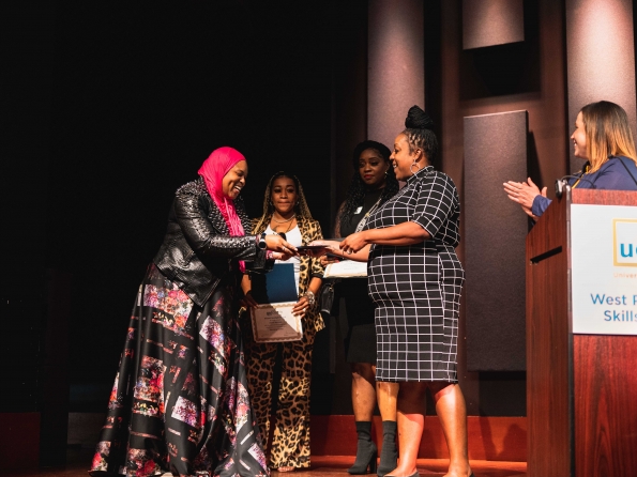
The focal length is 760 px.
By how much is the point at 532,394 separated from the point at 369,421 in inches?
57.0

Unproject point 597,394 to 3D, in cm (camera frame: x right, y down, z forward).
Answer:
(83, 46, 223)

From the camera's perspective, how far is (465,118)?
15.5 feet

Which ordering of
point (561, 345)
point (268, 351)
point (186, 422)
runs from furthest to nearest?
1. point (268, 351)
2. point (186, 422)
3. point (561, 345)

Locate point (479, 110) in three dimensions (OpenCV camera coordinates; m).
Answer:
(1.03, -0.82, 4.87)

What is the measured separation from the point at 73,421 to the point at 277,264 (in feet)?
9.99

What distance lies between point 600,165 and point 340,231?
1.81 metres

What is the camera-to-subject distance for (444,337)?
320 cm

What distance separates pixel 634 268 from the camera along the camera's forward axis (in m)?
2.26

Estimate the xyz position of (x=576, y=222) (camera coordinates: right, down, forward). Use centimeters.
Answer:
(78, -5, 228)

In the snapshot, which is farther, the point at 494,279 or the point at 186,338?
the point at 494,279

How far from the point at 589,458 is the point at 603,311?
430 mm

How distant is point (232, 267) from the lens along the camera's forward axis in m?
3.87

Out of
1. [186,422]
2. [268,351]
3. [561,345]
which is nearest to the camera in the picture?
[561,345]

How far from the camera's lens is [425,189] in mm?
3272

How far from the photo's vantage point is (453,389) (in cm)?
320

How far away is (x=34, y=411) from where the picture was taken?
170 inches

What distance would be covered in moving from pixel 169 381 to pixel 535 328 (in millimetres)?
1754

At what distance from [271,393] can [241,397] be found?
1005 millimetres

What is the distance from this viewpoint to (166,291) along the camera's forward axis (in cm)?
368

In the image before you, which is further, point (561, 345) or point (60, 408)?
point (60, 408)

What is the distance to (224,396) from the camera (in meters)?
3.72

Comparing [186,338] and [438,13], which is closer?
[186,338]
